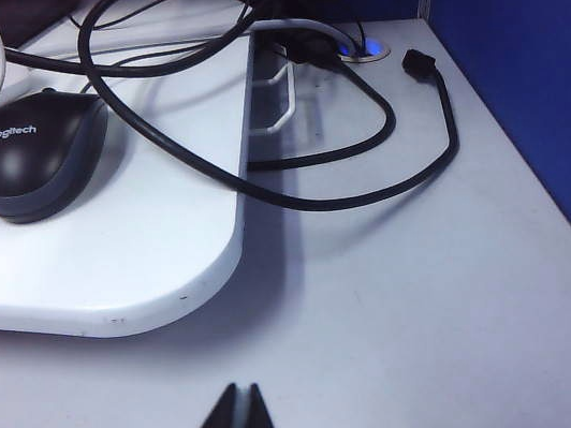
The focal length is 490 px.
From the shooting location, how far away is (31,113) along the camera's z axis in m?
0.242

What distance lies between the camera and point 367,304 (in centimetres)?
25.5

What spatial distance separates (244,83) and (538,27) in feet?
0.652

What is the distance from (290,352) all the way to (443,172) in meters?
0.181

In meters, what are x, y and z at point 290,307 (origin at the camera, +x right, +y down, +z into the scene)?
(0.003, 0.049, 0.256)

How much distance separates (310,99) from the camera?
17.11 inches

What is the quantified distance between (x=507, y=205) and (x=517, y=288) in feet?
0.234

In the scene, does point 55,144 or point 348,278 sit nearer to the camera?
point 55,144

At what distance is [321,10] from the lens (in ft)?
1.880

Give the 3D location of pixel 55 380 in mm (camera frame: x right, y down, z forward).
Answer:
(-106, 77, 228)

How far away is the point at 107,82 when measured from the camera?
0.341m

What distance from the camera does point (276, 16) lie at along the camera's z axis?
1.361 feet

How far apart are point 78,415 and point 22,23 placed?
353 millimetres

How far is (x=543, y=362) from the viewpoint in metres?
0.225

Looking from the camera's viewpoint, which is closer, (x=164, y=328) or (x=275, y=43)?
(x=164, y=328)

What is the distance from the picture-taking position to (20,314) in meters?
0.195
